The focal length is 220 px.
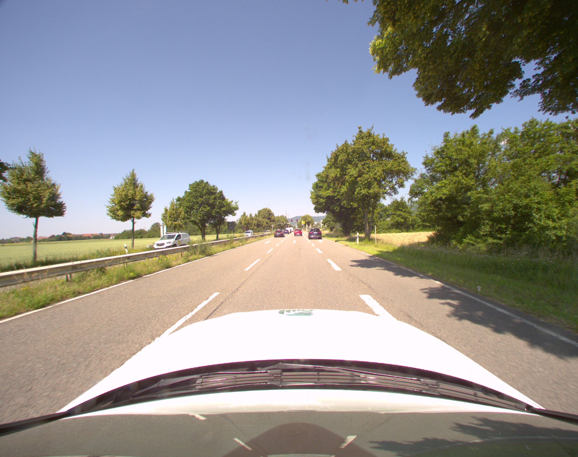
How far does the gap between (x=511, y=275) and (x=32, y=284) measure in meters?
12.4

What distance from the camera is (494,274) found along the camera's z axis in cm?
625

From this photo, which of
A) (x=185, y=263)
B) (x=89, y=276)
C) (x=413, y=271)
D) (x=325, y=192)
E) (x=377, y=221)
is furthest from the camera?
(x=377, y=221)

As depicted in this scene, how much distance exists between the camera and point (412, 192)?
69.7 ft

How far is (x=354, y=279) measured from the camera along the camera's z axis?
632cm

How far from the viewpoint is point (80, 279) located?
6.54 metres

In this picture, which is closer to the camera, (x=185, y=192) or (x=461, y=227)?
(x=461, y=227)

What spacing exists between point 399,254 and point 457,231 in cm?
990

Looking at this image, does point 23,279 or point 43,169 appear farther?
point 43,169

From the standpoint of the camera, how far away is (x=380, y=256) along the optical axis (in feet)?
36.5

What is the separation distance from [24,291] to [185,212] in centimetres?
4484

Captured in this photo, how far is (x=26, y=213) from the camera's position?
1767 centimetres

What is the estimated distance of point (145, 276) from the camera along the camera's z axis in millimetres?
7546

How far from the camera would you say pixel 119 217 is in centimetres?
2668

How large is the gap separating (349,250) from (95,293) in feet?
41.4

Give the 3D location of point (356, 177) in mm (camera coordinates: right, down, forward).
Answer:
(5409, -4145, 18485)

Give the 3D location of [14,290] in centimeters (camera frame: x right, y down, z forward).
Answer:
(-702, 157, 544)

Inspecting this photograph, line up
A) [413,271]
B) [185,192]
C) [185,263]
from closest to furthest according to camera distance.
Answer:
[413,271] → [185,263] → [185,192]

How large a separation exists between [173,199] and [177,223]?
191 inches

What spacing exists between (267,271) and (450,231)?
19099mm

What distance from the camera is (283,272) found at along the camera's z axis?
7656mm

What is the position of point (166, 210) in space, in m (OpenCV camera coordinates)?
(-22.10, -2.87, 37.84)
